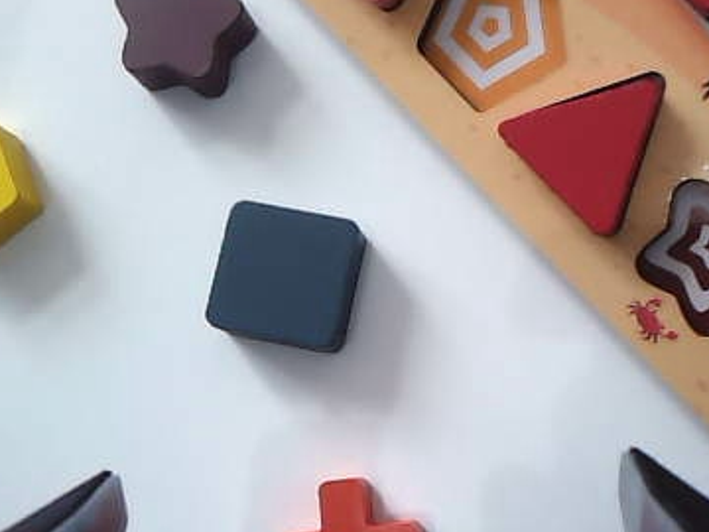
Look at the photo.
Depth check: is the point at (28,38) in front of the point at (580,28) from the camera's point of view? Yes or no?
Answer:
No.
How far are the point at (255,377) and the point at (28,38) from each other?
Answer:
0.111 m.
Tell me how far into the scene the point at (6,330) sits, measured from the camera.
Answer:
0.242 m.
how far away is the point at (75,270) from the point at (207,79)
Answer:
0.060 m.
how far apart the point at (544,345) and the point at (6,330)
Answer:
0.140 m.
